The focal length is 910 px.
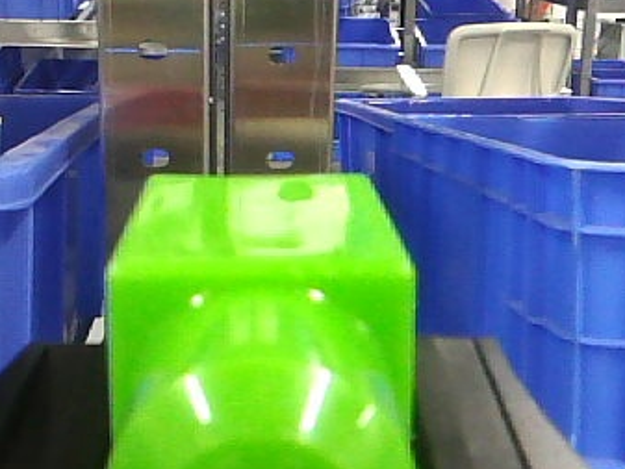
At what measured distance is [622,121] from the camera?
82.9 centimetres

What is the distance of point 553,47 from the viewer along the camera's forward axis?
2.750 metres

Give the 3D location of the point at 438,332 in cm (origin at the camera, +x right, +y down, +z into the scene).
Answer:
(8.2, 6.4, 62.0)

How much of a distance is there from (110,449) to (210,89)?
1.123 ft

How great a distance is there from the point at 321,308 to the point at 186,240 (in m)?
0.016

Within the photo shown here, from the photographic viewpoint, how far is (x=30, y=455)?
0.300ft

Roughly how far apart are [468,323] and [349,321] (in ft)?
1.570

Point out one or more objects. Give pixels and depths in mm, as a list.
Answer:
- glossy green block (262, 351): 81 mm

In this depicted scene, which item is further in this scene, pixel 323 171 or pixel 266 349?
pixel 323 171

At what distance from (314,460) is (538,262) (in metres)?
0.388

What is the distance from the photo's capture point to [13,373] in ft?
0.346

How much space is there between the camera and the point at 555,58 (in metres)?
2.765

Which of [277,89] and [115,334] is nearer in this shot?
[115,334]

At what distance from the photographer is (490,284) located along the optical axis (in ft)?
1.690

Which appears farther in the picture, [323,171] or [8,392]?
[323,171]

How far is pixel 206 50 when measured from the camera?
0.408 metres

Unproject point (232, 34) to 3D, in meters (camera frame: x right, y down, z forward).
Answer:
(-0.035, -0.090, 0.403)

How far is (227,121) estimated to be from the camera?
1.362 feet
